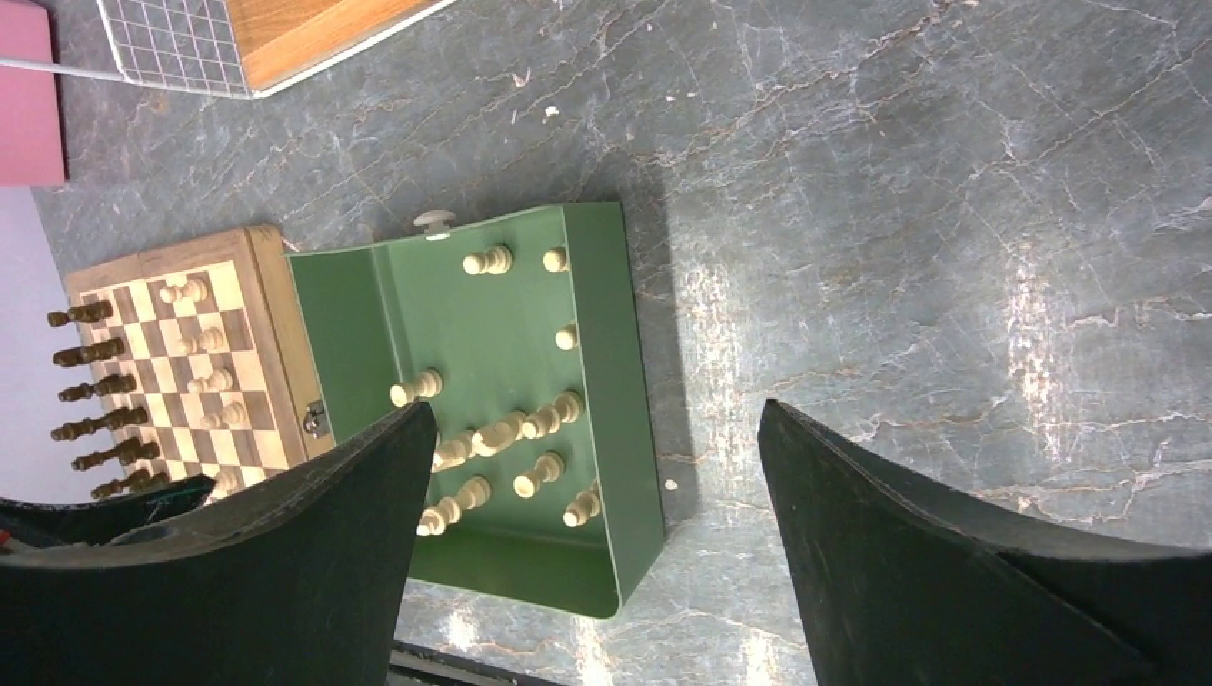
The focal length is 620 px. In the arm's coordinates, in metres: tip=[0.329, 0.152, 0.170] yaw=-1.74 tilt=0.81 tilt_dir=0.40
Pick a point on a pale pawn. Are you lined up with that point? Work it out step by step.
Pale pawn: pixel (549, 465)
Where the gripper would land if it went straight down: (765, 313)
Offset right in the picture ≈ -0.117 m
Offset up in the picture ≈ -0.097 m
Picture right, in the arm's axes = (cos(yaw), sin(yaw)) = (cos(-1.74), sin(-1.74)) = (-0.168, -0.986)
Picture up, in the arm's axes = (-sin(yaw), cos(yaw)) = (0.986, -0.168)
Move = offset right × picture right + offset up × picture up = -0.117 × (-0.168, -0.986) + (-0.097) × (0.986, -0.168) = (-0.076, 0.132) m
Goal = tip + move = (0.329, 0.152) + (-0.076, 0.132) = (0.253, 0.284) m
Distance to move = √((-0.076)² + 0.132²) = 0.152 m
Lined up (within 0.02 m)? 0.152 ≥ 0.02, so no
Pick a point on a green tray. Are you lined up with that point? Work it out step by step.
Green tray: pixel (402, 315)
Where the gripper would land if it went straight down: (765, 313)
Offset right in the picture ≈ -0.230 m
Offset up in the picture ≈ -0.019 m
Picture right, in the arm's axes = (cos(yaw), sin(yaw)) = (cos(-1.74), sin(-1.74)) = (-0.168, -0.986)
Picture up, in the arm's axes = (-sin(yaw), cos(yaw)) = (0.986, -0.168)
Move = offset right × picture right + offset up × picture up = -0.230 × (-0.168, -0.986) + (-0.019) × (0.986, -0.168) = (0.020, 0.230) m
Goal = tip + move = (0.329, 0.152) + (0.020, 0.230) = (0.349, 0.382) m
Distance to move = √(0.020² + 0.230²) = 0.231 m
Lined up (within 0.02 m)? 0.231 ≥ 0.02, so no
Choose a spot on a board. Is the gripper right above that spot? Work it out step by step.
Board: pixel (246, 450)
Where the gripper would land if it went straight down: (765, 313)
Offset right in the picture ≈ -0.390 m
Offset up in the picture ≈ -0.137 m
Picture right, in the arm's axes = (cos(yaw), sin(yaw)) = (cos(-1.74), sin(-1.74)) = (-0.168, -0.986)
Picture up, in the arm's axes = (-sin(yaw), cos(yaw)) = (0.986, -0.168)
Move = offset right × picture right + offset up × picture up = -0.390 × (-0.168, -0.986) + (-0.137) × (0.986, -0.168) = (-0.070, 0.408) m
Goal = tip + move = (0.329, 0.152) + (-0.070, 0.408) = (0.259, 0.560) m
Distance to move = √((-0.070)² + 0.408²) = 0.414 m
Lined up (within 0.02 m)? 0.414 ≥ 0.02, so no
